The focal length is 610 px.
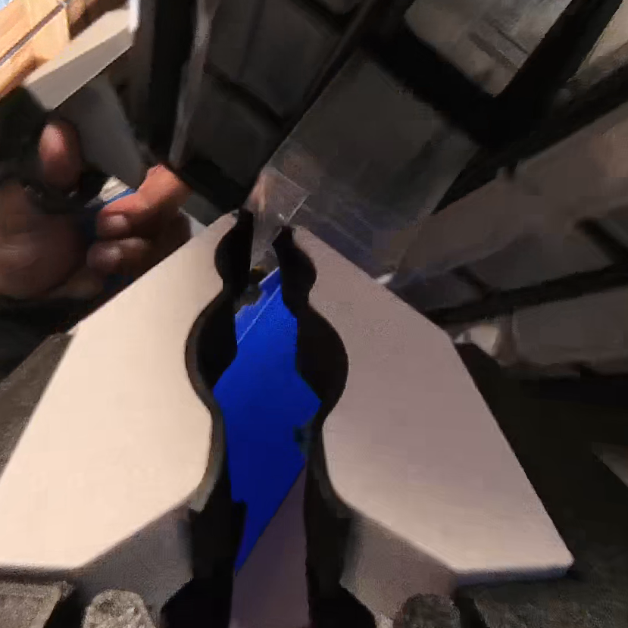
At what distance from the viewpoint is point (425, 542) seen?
2.74 inches

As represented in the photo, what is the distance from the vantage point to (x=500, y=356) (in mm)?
228

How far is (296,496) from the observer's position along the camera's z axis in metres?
0.467

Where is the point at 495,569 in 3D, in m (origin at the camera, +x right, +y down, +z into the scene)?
(0.019, 0.027, 0.068)

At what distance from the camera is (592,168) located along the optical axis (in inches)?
5.18

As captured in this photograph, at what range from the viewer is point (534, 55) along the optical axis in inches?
5.30

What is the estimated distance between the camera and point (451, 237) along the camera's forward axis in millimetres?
188

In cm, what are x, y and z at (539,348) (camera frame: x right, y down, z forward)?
(7.3, 1.0, 20.7)

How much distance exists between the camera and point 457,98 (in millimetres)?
147

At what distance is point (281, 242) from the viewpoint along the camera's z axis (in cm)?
13.2

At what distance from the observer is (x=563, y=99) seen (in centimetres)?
13.2
